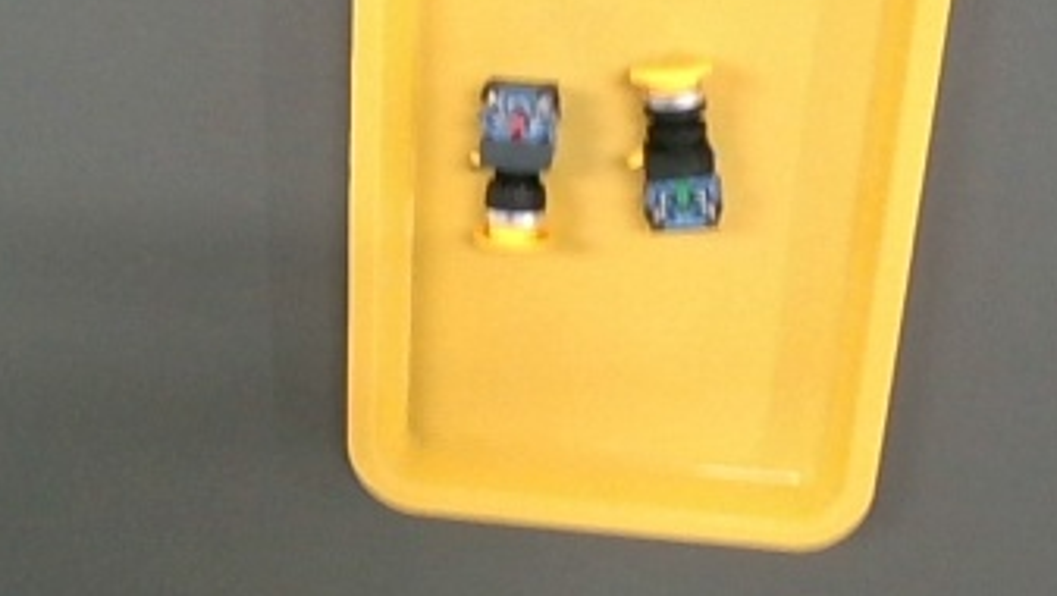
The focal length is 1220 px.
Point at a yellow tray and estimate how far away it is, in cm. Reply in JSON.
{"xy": [619, 377], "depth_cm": 62.5}
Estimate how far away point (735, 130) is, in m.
0.583
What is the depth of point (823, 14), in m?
0.565
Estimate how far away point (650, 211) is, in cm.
57.0
